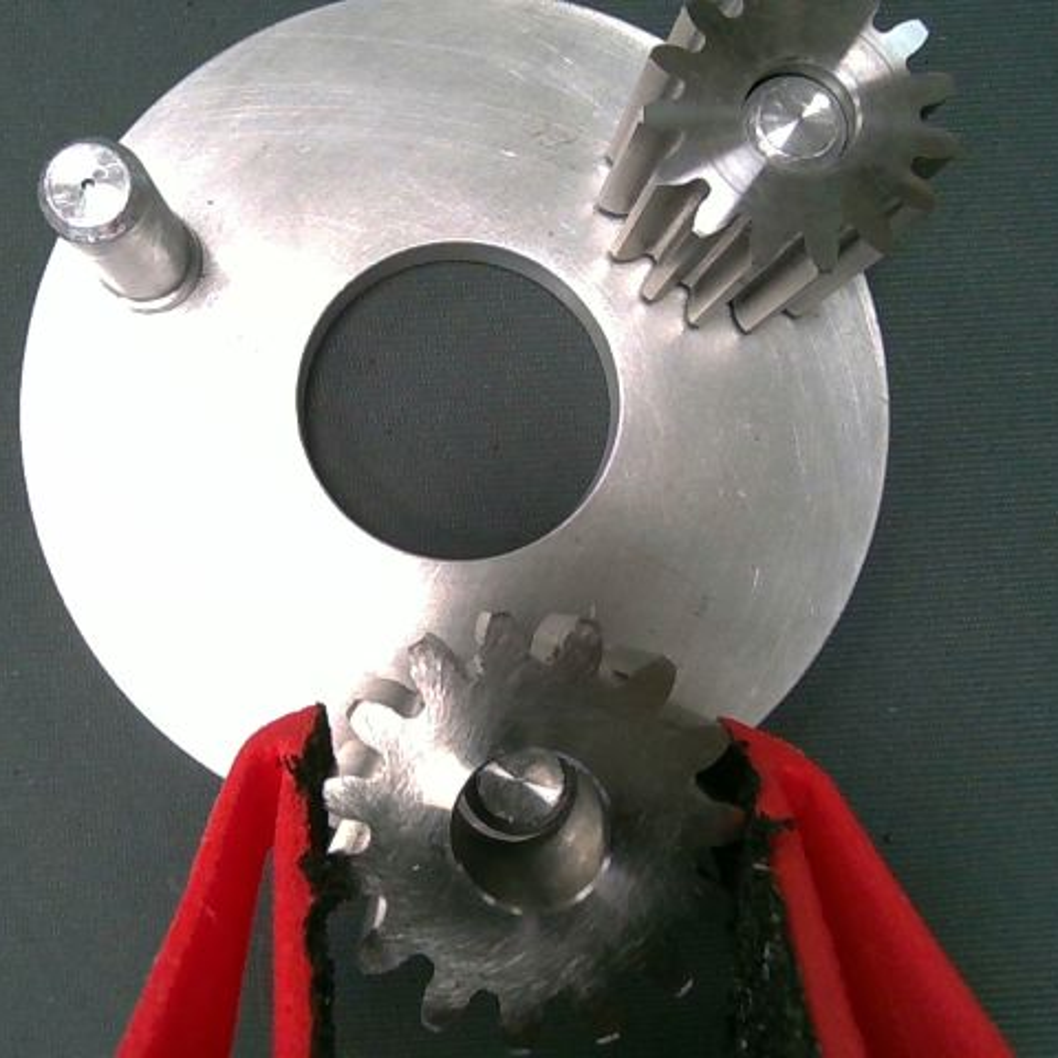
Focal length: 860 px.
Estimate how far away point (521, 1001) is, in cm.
7.8
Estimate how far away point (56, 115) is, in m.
0.14
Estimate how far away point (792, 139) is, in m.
0.10
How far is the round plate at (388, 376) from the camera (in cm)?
13.1
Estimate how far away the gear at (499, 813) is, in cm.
8.0
